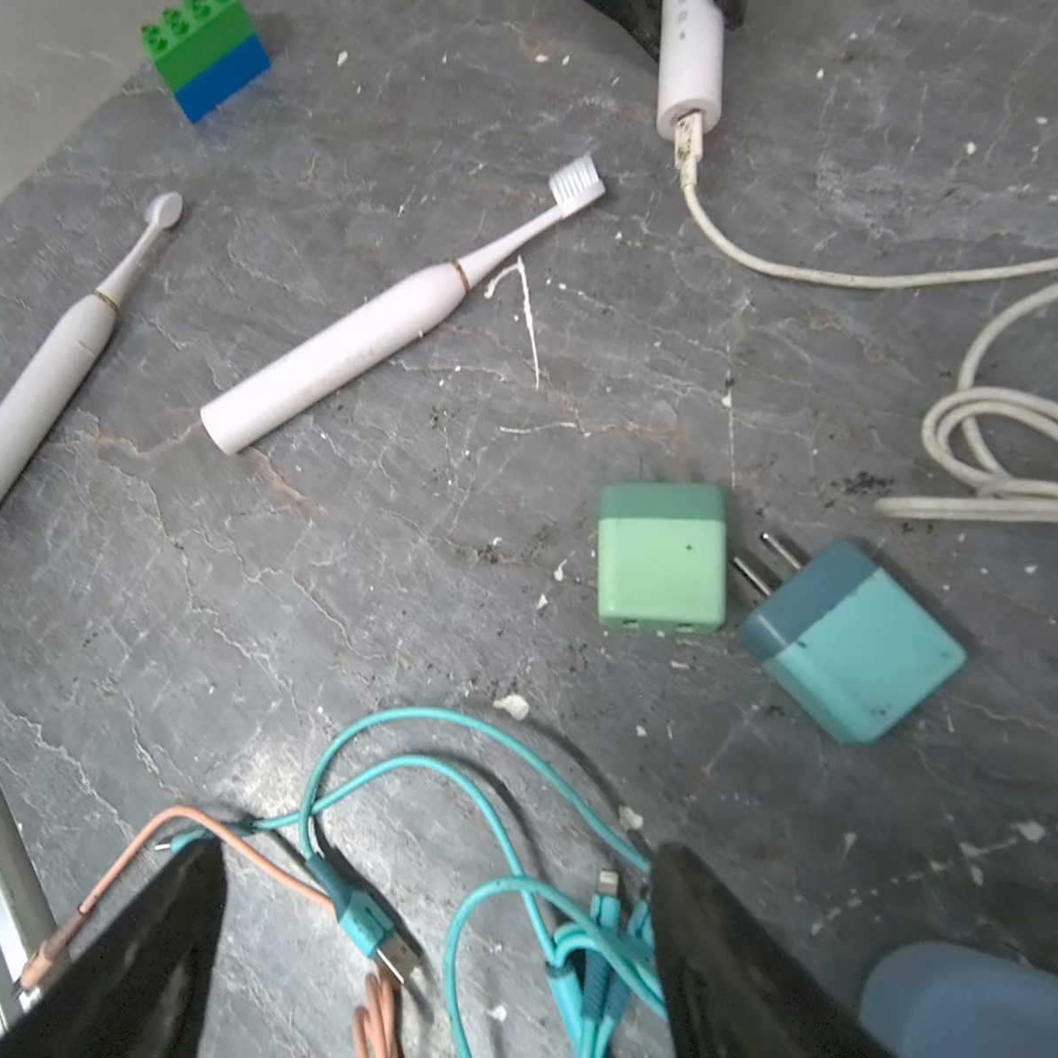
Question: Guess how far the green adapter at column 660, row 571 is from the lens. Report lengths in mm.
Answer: Approximately 196 millimeters.

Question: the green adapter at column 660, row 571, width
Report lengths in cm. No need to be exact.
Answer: Approximately 4 centimeters.

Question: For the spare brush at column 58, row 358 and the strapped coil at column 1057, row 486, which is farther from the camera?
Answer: The spare brush.

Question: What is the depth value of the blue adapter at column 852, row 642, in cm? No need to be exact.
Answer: Approximately 18 centimeters.

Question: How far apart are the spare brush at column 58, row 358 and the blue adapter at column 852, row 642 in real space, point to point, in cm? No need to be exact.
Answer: Approximately 38 centimeters.

